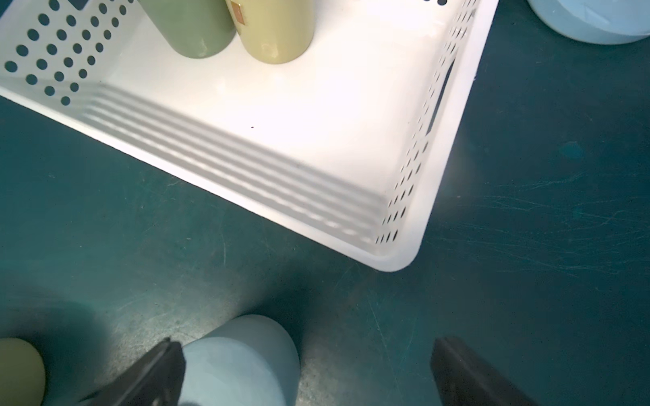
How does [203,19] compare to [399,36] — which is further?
[399,36]

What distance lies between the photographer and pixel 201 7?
232 millimetres

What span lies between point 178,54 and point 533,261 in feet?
1.28

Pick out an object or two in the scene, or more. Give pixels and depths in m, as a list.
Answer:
- light-blue canister (237, 374): 0.138 m
- white perforated basket (292, 114): 0.270 m

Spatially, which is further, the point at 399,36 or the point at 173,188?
the point at 399,36

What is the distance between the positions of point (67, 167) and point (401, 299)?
1.113 ft

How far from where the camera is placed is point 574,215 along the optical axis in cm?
25.9

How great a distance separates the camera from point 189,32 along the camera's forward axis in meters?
0.25

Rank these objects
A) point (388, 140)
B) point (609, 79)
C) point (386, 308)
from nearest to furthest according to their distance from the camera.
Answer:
point (386, 308) → point (388, 140) → point (609, 79)

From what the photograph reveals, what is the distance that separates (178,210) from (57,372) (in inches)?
6.34

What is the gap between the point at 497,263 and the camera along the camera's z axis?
9.72 inches

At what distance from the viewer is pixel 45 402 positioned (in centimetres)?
20.5

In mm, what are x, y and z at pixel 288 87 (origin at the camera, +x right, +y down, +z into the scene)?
(-38, -110, 276)

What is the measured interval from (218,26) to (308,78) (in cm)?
9.8

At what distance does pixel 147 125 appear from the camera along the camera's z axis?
259mm

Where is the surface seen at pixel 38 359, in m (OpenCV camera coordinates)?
(-0.245, 0.124, 0.208)

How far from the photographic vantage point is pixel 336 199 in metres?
0.25

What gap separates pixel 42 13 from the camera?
202 millimetres
